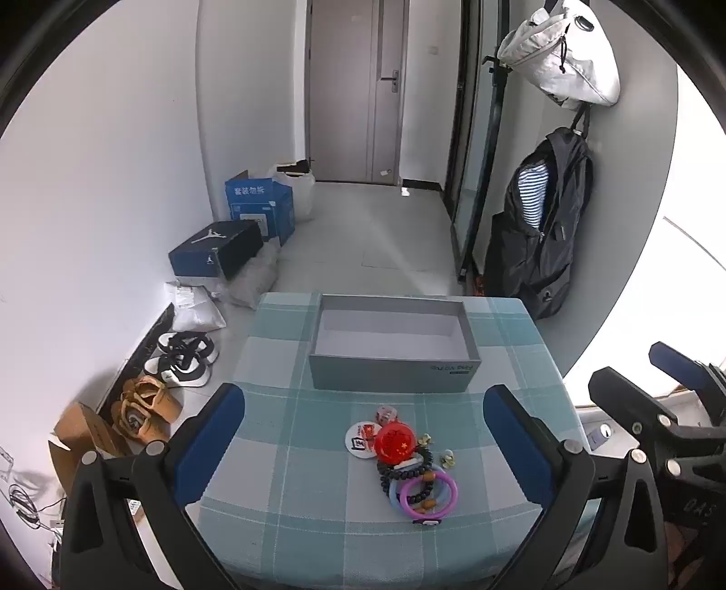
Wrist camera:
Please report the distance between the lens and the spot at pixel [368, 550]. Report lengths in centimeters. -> 18.0 cm
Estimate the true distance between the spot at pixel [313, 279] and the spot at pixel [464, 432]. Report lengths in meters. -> 1.014 m
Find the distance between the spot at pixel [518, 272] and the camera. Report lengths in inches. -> 21.0 in
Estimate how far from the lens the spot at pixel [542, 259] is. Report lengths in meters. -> 0.482 m
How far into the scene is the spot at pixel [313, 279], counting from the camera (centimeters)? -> 119.7 cm
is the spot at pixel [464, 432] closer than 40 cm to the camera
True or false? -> true
